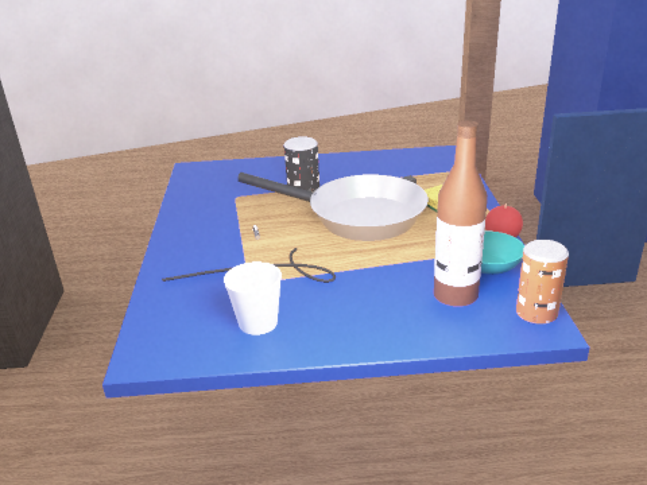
How far back from the lens is the bowl at (500, 252)?
Depth: 1.235 meters.

Where along the depth axis is the pan at (357, 204), counting from the camera?
The camera is 1.448 meters from the pan at (357, 204).

Where along the depth axis is the can at (541, 282), counting from the camera?
It's 1.015 meters away.

What's the front-to-back distance from the point at (115, 361) to the point at (520, 251), relative to the camera?
About 0.169 meters.

